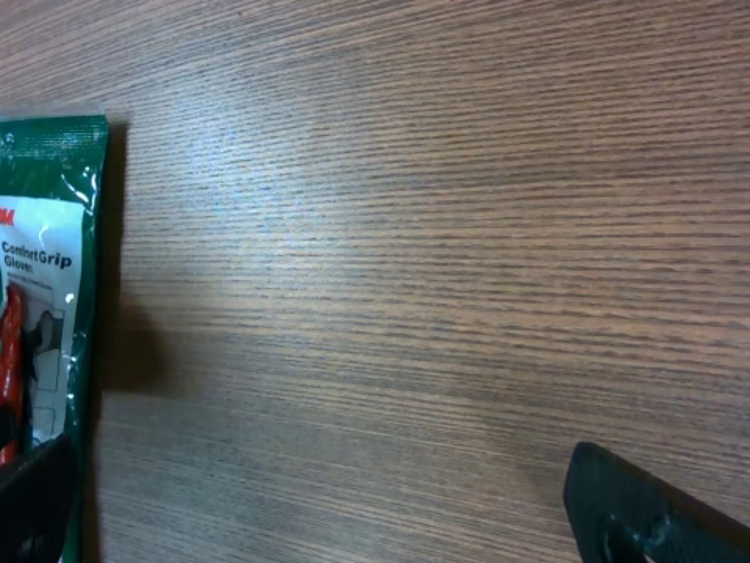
**Check: the packet at (16, 161) lies to the left of the end effector? Yes or no?**
yes

**would 9 centimeters of forward travel leave the gripper short of the packet at (16, 161)
Yes or no?**
yes

**how far up or down should you move the gripper, in its own frame, to line up on the packet at (16, 161)?**
up: 2.3 centimeters

